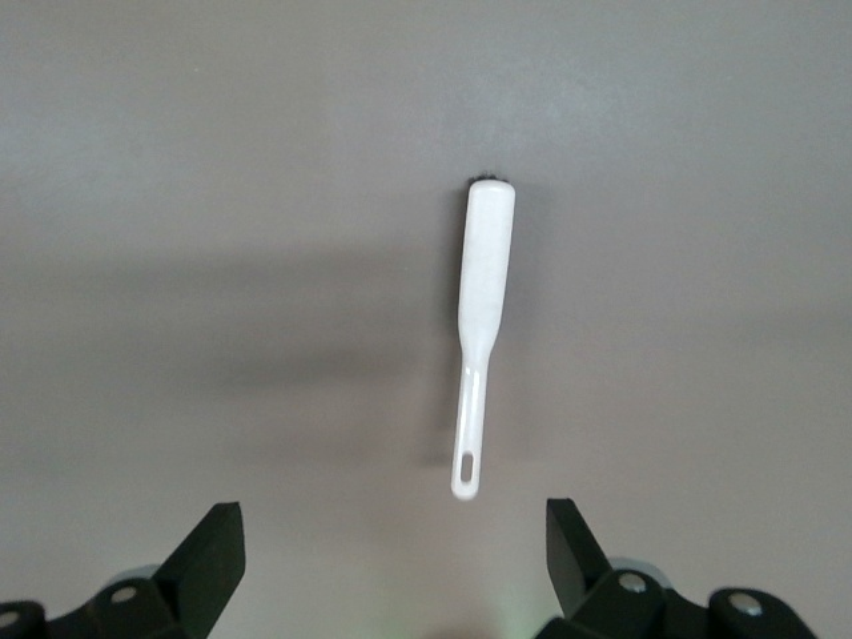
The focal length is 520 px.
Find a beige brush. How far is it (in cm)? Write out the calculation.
Pixel: (482, 305)
Edges: (461, 499), (493, 180)
Span in the image = √((493 - 461)² + (499 - 180)²) = 321 px
True span ≈ 29.5 cm
Depth = focal length · true span / span in the image = 520 · 29.5 / 321 = 47.8 cm
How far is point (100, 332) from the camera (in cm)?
51.5
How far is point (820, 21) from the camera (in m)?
0.428
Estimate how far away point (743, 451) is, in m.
0.543
